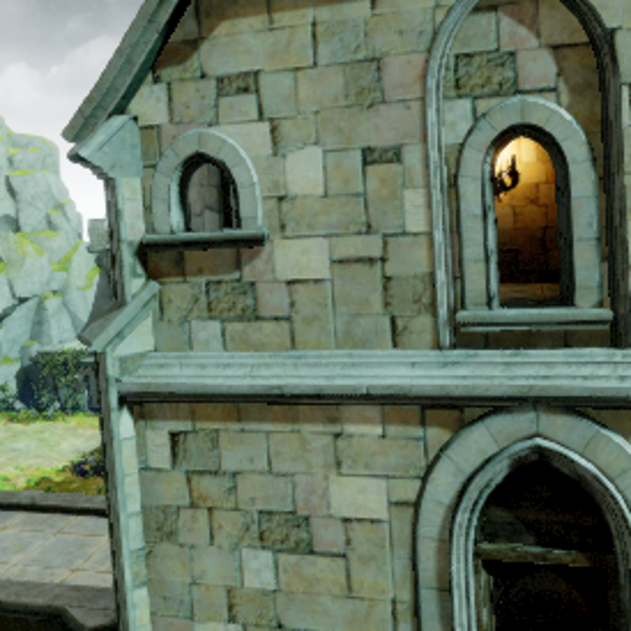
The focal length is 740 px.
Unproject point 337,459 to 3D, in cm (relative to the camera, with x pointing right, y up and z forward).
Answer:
(22, -152, 820)

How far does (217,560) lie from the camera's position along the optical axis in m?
8.80

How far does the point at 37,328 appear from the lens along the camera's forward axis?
161ft

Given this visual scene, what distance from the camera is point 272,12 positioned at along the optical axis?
7699 mm

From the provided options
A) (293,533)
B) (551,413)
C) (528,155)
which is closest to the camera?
(551,413)

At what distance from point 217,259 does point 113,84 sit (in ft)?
7.50

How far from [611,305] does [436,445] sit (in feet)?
7.45

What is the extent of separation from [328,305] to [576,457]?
9.58 feet

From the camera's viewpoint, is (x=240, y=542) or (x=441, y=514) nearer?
(x=441, y=514)

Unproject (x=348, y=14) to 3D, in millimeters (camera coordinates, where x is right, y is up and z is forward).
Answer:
(346, 3194, 7504)

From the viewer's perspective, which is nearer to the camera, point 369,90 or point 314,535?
point 369,90

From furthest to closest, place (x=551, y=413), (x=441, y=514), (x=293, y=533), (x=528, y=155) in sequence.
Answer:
(x=528, y=155), (x=293, y=533), (x=441, y=514), (x=551, y=413)

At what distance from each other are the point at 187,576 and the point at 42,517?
28.8 ft

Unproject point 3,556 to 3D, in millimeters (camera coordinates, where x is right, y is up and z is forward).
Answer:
(-6061, -4576, 14730)

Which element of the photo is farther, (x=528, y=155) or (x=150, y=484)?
(x=528, y=155)

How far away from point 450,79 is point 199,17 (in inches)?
113

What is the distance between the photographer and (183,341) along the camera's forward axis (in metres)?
8.67

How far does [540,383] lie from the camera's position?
292 inches

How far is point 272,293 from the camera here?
27.2ft

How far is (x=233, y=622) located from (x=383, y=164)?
216 inches

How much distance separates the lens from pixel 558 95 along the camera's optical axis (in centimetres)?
722

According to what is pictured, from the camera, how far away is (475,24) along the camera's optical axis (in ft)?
23.9

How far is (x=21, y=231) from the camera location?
5059 cm
